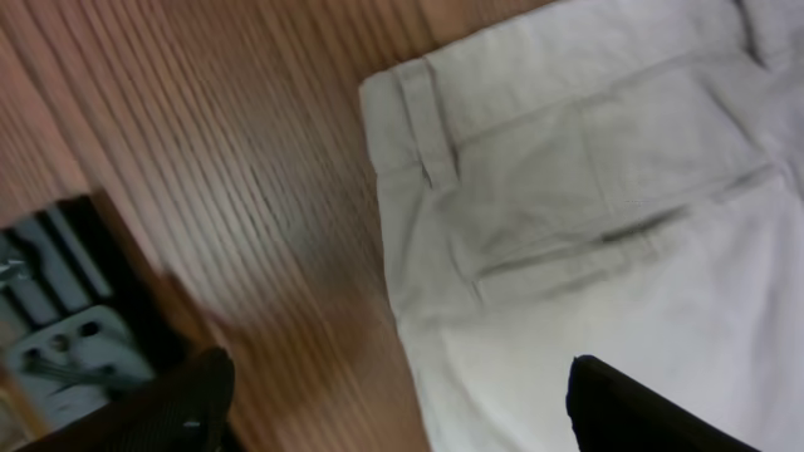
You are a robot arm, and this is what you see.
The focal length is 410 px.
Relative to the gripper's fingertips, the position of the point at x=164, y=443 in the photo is lower.
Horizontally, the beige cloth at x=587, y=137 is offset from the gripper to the right.
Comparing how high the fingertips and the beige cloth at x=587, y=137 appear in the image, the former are lower.
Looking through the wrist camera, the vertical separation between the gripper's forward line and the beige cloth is 0.027 m up.
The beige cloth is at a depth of 0.187 m.
